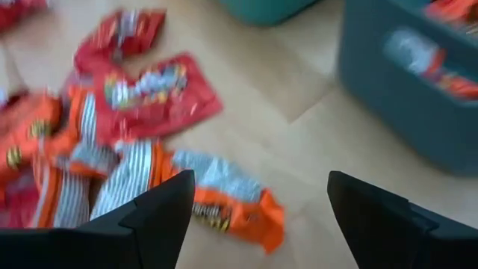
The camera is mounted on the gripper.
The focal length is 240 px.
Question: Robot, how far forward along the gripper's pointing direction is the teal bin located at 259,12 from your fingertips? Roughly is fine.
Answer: 118 mm

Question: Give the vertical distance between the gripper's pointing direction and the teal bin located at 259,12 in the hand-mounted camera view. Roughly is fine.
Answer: Up: 80 mm

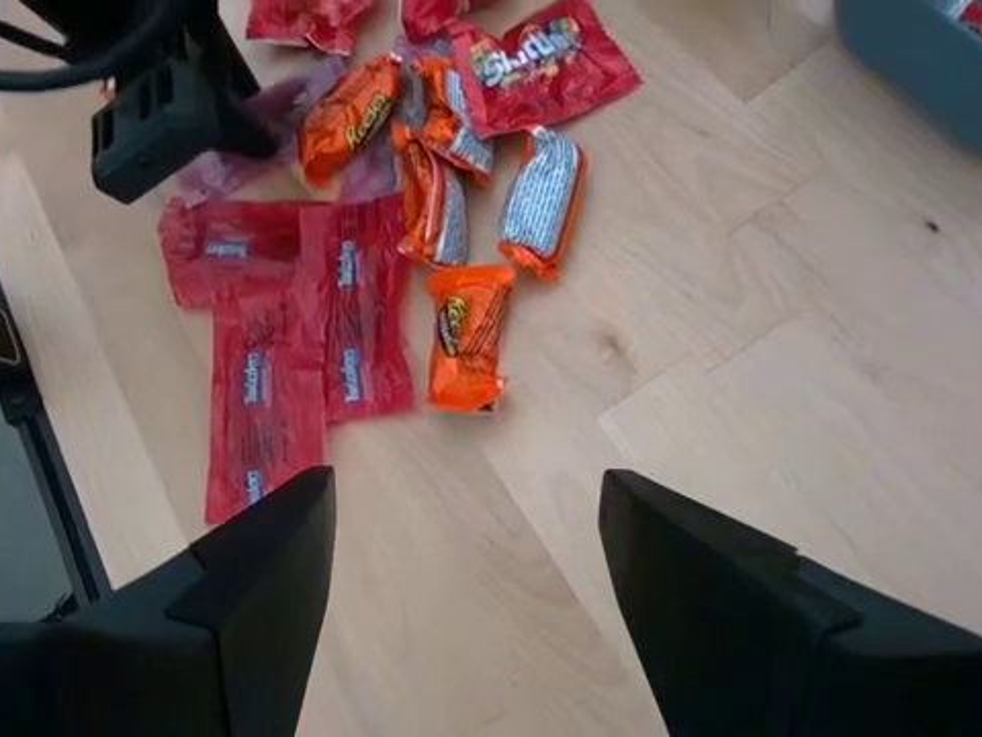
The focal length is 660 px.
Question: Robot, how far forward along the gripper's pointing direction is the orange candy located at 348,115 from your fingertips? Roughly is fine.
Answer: 256 mm

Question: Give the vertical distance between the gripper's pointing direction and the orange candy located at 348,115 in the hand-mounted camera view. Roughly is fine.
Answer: Up: 59 mm

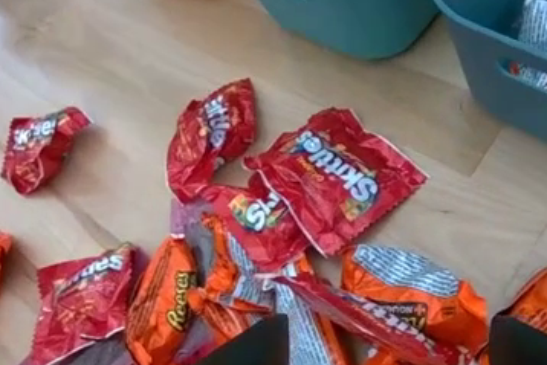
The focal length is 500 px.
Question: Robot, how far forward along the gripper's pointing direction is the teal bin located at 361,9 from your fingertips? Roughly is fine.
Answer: 188 mm

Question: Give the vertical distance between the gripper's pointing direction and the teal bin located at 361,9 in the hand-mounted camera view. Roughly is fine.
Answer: Up: 79 mm

